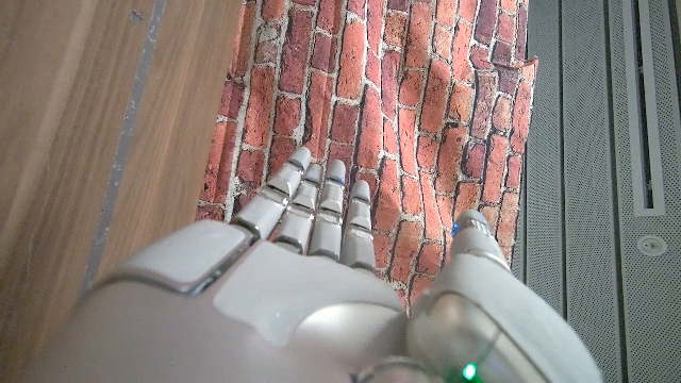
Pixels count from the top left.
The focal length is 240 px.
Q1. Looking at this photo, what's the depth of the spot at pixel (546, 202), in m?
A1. about 1.321 m

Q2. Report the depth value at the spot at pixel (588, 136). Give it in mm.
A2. about 1168 mm

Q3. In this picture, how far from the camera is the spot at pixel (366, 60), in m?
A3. about 0.590 m

